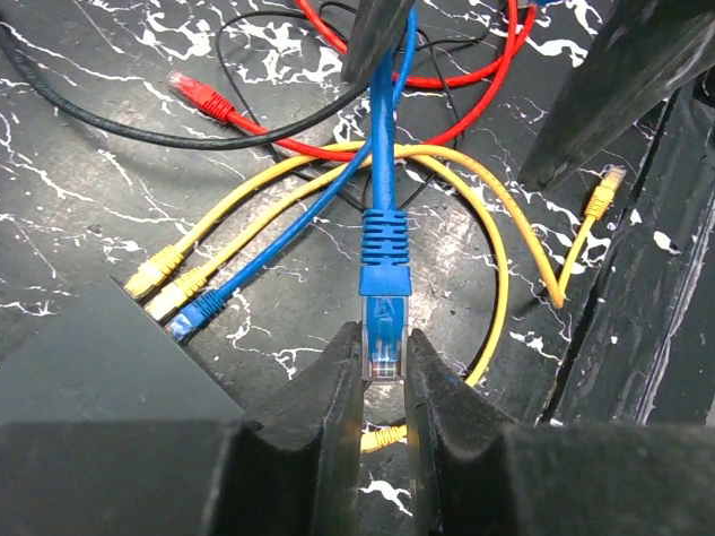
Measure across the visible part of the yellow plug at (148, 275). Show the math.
Physical size: about 3.4 cm
Edge pixels: (130, 294), (175, 249)
Apparent size = sqrt((175 - 130)^2 + (294 - 249)^2) = 64 px
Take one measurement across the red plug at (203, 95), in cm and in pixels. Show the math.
Physical size: about 4.6 cm
Edge pixels: (172, 72), (231, 117)
Apparent size = sqrt((231 - 172)^2 + (117 - 72)^2) = 74 px
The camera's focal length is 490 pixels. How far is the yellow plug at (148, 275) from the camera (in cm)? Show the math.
Distance from the camera = focal length * physical size / apparent size = 490 * 3.4 / 64 = 26.0 cm
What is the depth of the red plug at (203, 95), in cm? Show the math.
Distance from the camera = focal length * physical size / apparent size = 490 * 4.6 / 74 = 30.5 cm
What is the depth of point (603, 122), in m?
0.12
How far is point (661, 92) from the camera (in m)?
0.11
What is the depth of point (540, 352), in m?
0.34
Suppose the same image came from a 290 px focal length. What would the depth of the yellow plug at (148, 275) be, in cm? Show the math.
Distance from the camera = focal length * physical size / apparent size = 290 * 3.4 / 64 = 15.4 cm
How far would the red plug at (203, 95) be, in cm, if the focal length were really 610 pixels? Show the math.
Distance from the camera = focal length * physical size / apparent size = 610 * 4.6 / 74 = 37.9 cm
